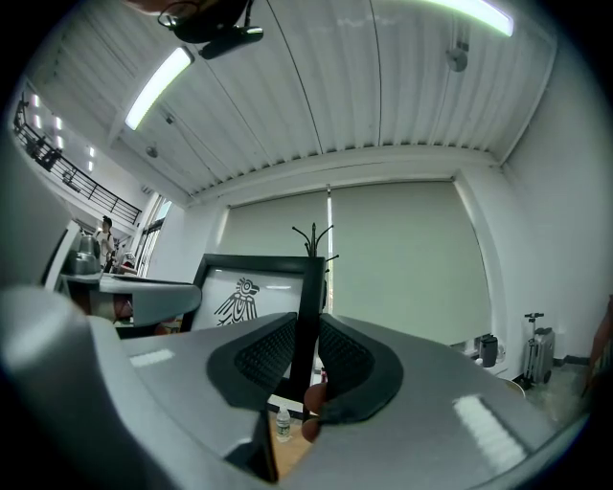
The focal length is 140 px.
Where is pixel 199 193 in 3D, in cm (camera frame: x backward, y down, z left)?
(-234.1, -92.8, 213.7)

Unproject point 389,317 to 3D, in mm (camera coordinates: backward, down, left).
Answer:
(-1120, 688, -722)

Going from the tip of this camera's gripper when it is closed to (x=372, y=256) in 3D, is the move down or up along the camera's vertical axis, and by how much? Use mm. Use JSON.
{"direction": "down", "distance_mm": 103}

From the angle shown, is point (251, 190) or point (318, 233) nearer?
point (318, 233)

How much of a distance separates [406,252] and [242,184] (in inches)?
90.94

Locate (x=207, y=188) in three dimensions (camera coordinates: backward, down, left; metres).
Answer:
(-2.268, -0.993, 1.897)

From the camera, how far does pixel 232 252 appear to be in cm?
190.3

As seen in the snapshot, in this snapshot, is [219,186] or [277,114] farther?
[219,186]

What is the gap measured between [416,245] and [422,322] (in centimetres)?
74.7

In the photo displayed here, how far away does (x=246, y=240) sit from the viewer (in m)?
1.898

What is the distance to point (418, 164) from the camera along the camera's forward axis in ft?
4.503

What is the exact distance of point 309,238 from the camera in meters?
1.629

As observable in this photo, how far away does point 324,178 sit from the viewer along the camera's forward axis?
1729mm

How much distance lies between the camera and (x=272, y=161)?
1811mm

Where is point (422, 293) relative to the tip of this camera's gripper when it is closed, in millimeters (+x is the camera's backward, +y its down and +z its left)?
(-989, 432, -1061)

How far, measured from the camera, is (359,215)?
1554 millimetres

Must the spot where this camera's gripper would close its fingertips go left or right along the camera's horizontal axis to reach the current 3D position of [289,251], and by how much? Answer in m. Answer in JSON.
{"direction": "left", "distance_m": 0.219}

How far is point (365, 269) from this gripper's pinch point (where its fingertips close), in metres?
1.369

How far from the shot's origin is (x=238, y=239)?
6.383 ft

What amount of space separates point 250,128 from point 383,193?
5.685 ft

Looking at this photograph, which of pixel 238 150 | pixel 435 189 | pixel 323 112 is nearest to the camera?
pixel 323 112

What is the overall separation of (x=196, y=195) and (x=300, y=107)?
2.493 meters

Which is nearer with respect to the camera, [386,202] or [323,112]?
[323,112]

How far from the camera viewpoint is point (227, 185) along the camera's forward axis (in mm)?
2097

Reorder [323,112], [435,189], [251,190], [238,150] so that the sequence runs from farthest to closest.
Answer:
[251,190] > [238,150] > [435,189] > [323,112]

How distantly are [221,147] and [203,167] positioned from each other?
0.558 meters

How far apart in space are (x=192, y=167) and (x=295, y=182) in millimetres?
1734
